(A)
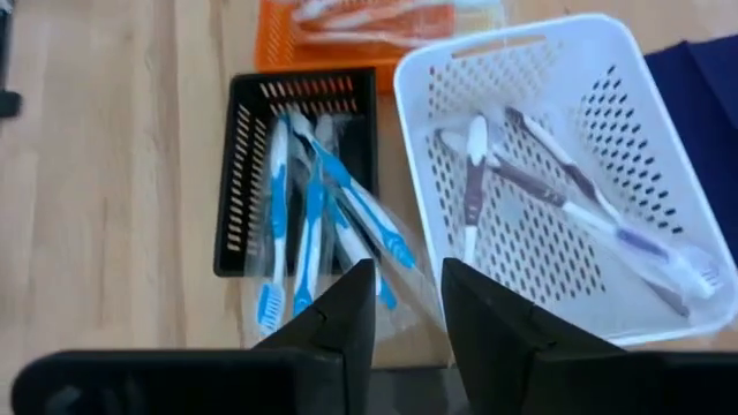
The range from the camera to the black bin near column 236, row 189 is 0.27 m.
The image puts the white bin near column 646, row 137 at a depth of 0.22 m.
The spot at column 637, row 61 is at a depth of 0.22 m.
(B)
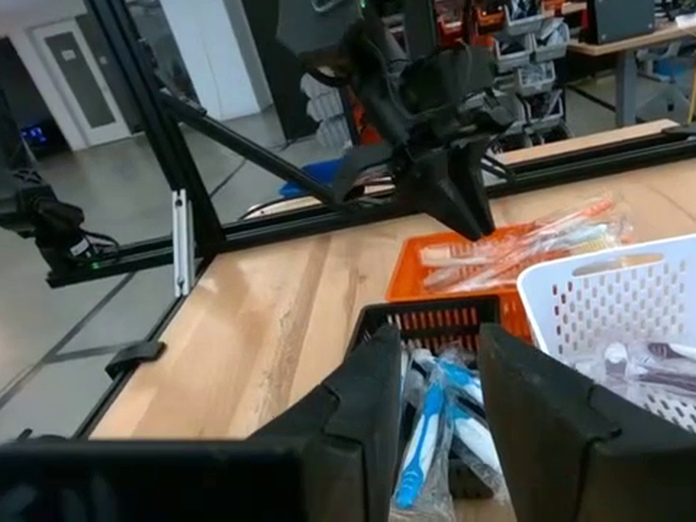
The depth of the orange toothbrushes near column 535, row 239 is 0.40 m.
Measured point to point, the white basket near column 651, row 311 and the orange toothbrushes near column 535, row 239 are 0.11 m apart.
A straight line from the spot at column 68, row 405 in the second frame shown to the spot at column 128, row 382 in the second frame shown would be 1.79 m long.
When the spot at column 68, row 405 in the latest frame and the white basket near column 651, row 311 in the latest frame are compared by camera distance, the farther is the spot at column 68, row 405 in the latest frame.
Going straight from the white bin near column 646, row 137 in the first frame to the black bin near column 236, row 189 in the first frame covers 0.27 m.
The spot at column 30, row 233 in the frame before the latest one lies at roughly 0.33 m from the camera.
